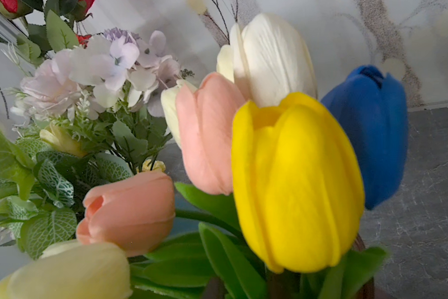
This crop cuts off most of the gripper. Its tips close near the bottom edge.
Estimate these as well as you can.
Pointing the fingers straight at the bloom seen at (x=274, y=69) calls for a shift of 1.3cm to the right and 5.2cm up.
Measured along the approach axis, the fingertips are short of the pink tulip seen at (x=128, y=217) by 4.3cm.
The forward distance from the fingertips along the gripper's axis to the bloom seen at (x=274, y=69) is 5.5cm.
